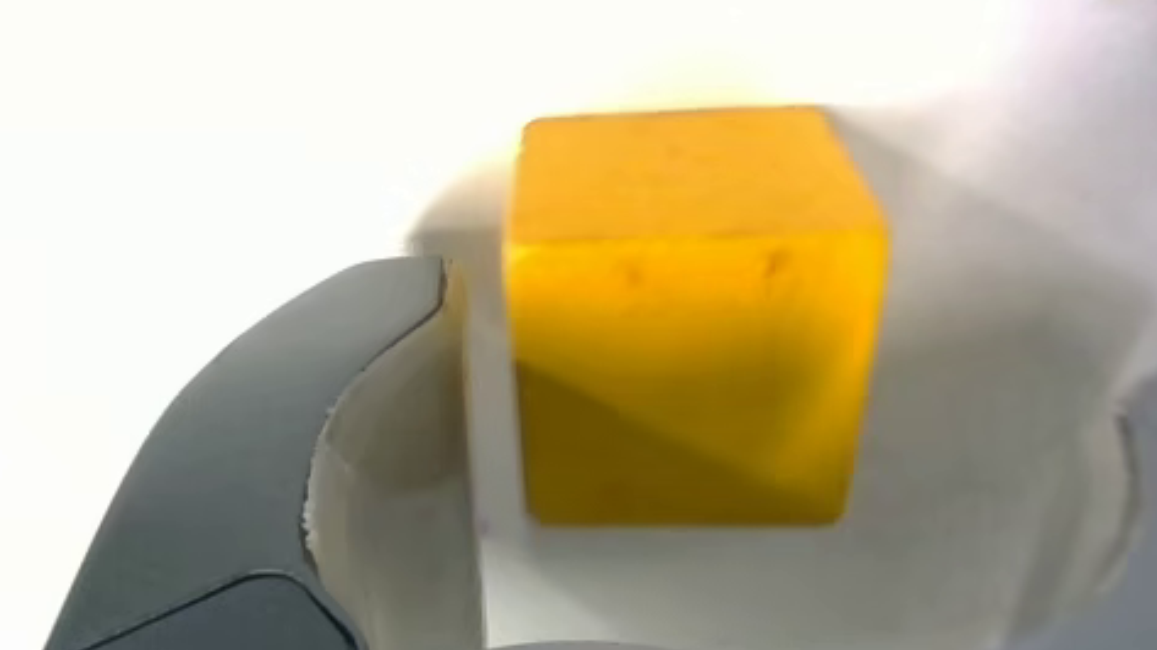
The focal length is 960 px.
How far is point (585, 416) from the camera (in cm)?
10.7
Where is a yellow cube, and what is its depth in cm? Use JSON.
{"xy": [695, 316], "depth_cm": 9.9}
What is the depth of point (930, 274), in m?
0.138
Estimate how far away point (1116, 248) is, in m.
0.132
